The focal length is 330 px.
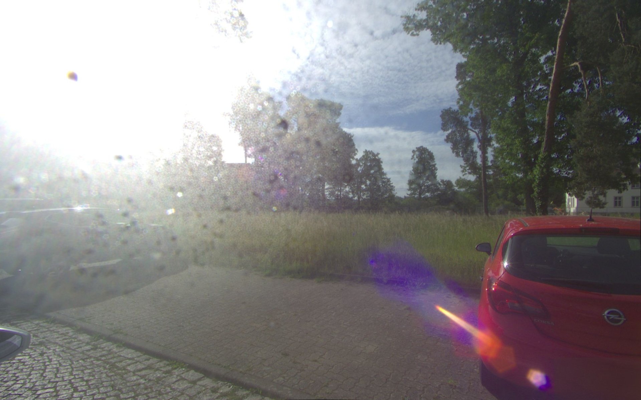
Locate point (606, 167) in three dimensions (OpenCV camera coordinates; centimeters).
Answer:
(1430, -185, 1645)

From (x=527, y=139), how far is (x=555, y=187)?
5.68m

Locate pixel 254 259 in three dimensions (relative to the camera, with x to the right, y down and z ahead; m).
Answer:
(-1.80, 1.40, 8.88)

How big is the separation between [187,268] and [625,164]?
2495 cm

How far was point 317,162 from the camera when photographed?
5841cm

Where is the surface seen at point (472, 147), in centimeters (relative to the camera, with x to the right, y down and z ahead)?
(1995, -750, 4325)

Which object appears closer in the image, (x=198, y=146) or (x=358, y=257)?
(x=358, y=257)

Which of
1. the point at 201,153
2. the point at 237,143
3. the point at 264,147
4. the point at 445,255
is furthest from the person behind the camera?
the point at 201,153

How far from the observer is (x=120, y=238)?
8.62 metres

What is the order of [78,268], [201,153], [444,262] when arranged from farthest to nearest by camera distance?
[201,153], [78,268], [444,262]

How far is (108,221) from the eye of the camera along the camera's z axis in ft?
31.7

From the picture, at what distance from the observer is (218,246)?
10.1 metres

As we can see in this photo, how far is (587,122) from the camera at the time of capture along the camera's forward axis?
16.1 m

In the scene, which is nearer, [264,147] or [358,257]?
[358,257]

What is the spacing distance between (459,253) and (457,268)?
946 mm

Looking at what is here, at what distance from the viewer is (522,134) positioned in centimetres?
2576

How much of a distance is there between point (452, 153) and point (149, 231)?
4203 centimetres

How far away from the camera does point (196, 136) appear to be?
7393 centimetres

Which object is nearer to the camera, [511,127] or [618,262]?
[618,262]

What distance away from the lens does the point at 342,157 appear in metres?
55.6

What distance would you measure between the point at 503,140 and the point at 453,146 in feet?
62.7

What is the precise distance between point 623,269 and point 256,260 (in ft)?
24.1

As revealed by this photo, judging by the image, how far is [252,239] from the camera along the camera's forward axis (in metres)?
10.6
